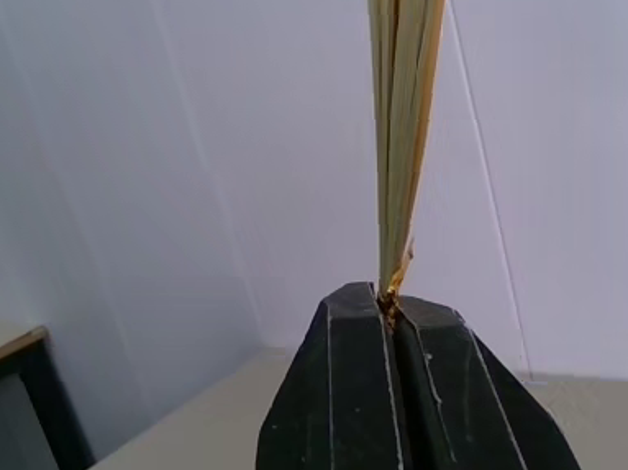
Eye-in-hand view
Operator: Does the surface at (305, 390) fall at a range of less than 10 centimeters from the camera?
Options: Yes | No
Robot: Yes
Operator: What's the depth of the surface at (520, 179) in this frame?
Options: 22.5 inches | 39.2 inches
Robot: 22.5 inches
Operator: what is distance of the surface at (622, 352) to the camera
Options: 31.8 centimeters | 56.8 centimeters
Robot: 56.8 centimeters
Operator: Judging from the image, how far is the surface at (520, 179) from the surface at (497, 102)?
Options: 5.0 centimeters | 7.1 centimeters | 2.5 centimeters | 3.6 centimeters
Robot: 7.1 centimeters
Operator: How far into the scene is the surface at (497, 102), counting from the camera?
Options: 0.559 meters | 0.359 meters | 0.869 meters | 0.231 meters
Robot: 0.559 meters
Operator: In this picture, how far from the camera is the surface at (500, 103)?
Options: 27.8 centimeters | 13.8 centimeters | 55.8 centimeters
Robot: 55.8 centimeters
